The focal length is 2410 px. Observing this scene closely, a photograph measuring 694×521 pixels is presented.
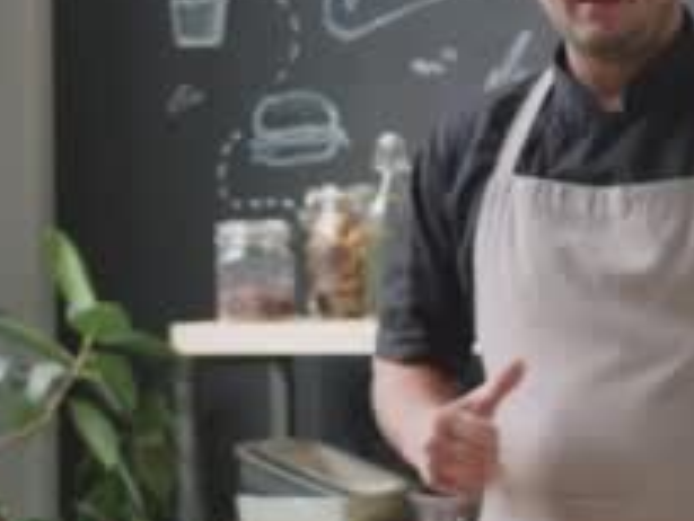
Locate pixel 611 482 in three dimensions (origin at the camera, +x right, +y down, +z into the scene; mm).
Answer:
(300, 252, 2723)

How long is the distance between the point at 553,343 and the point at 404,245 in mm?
328

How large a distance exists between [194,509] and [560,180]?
1731 mm

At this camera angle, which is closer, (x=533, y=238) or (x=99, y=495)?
(x=533, y=238)

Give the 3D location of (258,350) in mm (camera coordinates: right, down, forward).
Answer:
(-155, 158, 4260)

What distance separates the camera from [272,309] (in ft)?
14.2

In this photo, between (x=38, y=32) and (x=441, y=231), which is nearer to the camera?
(x=441, y=231)

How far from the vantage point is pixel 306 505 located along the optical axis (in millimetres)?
4203

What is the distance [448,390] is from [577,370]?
243mm

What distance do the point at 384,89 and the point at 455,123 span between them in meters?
1.56

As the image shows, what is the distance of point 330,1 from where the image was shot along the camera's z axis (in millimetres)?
4597

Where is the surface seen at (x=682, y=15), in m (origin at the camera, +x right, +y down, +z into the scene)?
(0.40, -0.29, 2.85)

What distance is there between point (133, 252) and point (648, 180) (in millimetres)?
2125

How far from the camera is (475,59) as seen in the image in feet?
14.6

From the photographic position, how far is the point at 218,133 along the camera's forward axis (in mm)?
4699

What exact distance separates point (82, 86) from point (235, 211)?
1.41 ft

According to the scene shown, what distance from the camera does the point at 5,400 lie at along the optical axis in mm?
4339

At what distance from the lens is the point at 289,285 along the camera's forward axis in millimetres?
4349

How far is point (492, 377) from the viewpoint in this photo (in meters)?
2.73

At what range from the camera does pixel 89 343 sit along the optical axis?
14.1 ft

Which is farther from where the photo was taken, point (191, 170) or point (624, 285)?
point (191, 170)
